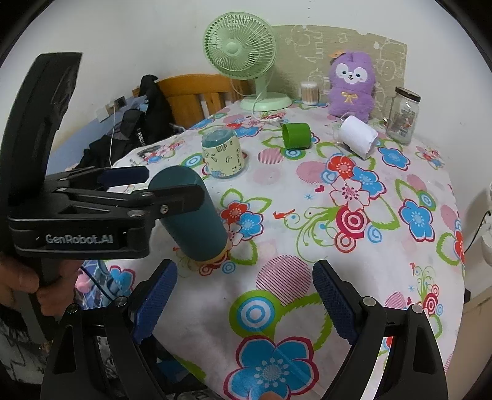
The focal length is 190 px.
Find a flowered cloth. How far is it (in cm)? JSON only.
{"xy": [245, 320], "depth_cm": 17.2}
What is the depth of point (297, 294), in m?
0.182
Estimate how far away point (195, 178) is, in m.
0.160
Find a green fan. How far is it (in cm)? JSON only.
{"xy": [234, 53], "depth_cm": 36.9}
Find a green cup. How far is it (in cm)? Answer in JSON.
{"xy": [296, 135], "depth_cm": 32.5}
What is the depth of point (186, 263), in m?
0.226
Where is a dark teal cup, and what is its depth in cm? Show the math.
Location: (199, 232)
Endpoints: (163, 225), (212, 202)
Apparent size = sqrt((212 - 163)**2 + (225 - 202)**2) = 54 px
True size ~ 5.3 cm
Distance = focal length * true size / apparent size = 190 * 5.3 / 54 = 18.6 cm
